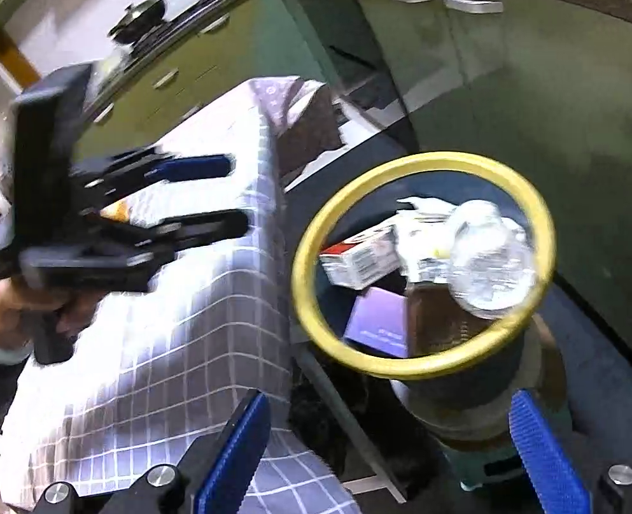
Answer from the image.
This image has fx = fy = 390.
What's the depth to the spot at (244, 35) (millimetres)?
1601 millimetres
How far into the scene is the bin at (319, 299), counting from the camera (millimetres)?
371 millimetres
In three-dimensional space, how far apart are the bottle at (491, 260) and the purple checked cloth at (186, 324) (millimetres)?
265 millimetres
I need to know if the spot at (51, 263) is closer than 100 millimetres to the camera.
no
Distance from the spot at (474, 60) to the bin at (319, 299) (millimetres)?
535 millimetres
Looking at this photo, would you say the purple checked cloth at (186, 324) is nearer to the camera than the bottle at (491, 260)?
no
